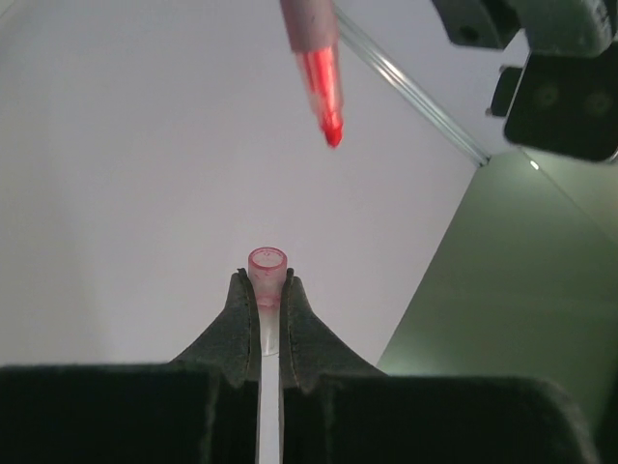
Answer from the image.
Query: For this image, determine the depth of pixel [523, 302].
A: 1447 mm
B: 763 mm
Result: A
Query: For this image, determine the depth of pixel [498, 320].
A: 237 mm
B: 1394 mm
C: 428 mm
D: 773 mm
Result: B
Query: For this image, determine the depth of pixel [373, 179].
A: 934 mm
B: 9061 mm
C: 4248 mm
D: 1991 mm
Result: A
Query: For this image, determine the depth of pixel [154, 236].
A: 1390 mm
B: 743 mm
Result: B
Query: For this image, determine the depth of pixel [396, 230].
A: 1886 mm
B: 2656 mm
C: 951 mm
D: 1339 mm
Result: C
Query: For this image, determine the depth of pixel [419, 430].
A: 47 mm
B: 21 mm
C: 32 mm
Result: C
